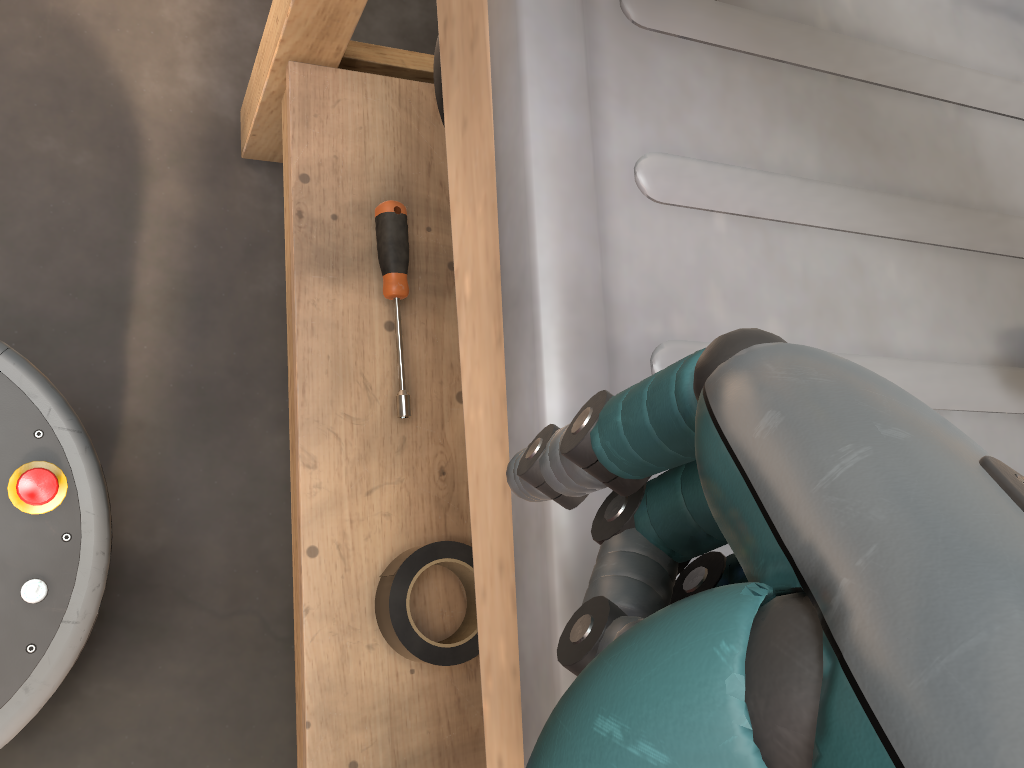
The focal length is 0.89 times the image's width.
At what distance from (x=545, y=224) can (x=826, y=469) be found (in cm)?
18.3

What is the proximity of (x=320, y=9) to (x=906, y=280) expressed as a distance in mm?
734

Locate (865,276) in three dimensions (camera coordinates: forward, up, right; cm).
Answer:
(33.1, 3.9, 12.8)

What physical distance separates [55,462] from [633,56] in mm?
708

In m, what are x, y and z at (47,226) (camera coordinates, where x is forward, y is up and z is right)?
(1.076, 0.185, -0.545)

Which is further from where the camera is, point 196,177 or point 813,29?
point 196,177

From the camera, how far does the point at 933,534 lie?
90 mm

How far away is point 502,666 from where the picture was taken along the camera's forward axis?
0.291 m

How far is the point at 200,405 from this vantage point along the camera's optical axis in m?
1.101

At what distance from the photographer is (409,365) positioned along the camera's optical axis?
95.7 centimetres

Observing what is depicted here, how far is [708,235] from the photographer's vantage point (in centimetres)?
30.5

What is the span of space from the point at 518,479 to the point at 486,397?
9.5 centimetres

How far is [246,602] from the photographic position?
1.071m

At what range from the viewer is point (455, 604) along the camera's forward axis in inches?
36.16

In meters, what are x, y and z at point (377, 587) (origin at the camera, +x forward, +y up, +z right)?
(0.889, -0.197, -0.130)

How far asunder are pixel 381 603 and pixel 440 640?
0.080m

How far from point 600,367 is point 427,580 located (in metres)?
0.680

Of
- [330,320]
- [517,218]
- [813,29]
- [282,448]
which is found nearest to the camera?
[517,218]

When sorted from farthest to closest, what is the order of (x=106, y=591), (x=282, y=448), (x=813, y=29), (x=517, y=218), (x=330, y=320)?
(x=282, y=448) → (x=106, y=591) → (x=330, y=320) → (x=813, y=29) → (x=517, y=218)

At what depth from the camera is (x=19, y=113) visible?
1.092 metres

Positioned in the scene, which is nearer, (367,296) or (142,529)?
(367,296)

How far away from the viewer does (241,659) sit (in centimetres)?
105.5

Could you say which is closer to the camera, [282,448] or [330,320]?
[330,320]
